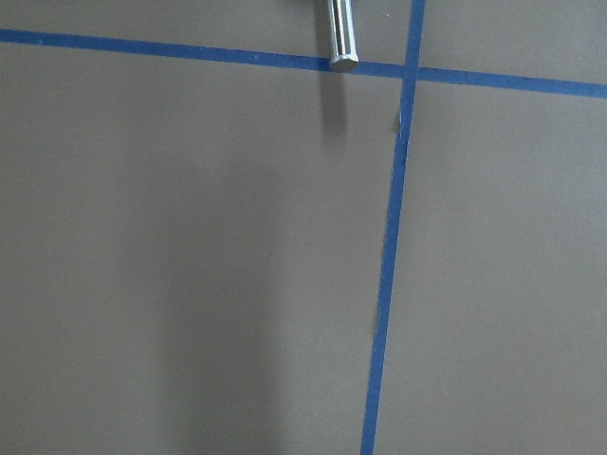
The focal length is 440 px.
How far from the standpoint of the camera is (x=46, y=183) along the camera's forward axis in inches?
13.68

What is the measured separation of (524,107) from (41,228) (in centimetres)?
39.0

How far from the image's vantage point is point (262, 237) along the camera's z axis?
344 millimetres

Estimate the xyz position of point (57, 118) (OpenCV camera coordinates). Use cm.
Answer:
(-19.5, -8.5, 34.5)

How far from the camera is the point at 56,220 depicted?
0.348 m

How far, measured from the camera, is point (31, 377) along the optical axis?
35.4 centimetres

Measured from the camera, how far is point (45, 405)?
35.4cm

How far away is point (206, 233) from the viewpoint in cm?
34.5

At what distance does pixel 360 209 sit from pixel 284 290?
0.087 meters

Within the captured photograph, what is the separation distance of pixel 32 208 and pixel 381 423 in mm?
326

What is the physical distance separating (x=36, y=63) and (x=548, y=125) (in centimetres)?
40.1

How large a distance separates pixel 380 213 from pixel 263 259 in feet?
0.323

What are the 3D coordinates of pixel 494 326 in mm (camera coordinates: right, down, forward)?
(148, 78, 342)

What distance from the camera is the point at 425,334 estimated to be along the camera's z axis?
343 mm

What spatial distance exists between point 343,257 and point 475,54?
0.185 metres

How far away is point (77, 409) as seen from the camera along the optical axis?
35.3 cm

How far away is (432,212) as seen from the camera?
340mm

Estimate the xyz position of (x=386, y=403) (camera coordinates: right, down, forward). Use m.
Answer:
(0.065, 0.140, 0.346)
